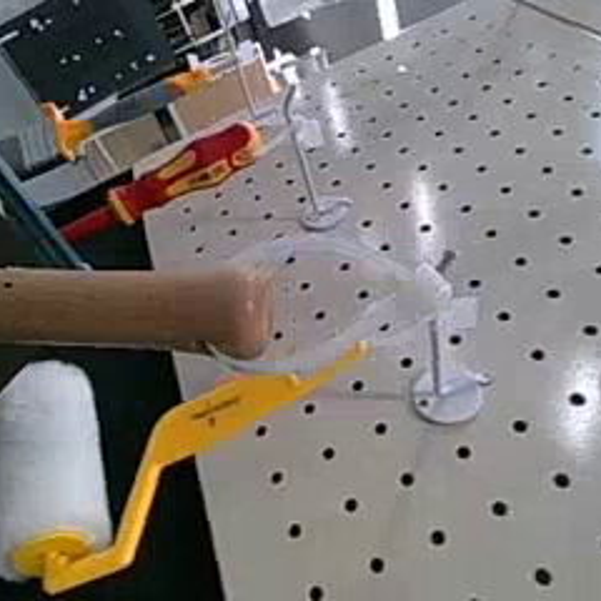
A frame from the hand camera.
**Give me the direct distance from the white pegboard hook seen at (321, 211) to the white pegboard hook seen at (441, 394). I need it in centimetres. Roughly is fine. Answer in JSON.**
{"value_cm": 17}

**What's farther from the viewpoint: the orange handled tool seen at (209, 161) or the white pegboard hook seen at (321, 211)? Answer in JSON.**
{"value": "white pegboard hook"}

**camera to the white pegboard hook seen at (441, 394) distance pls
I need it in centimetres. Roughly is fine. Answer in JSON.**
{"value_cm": 27}

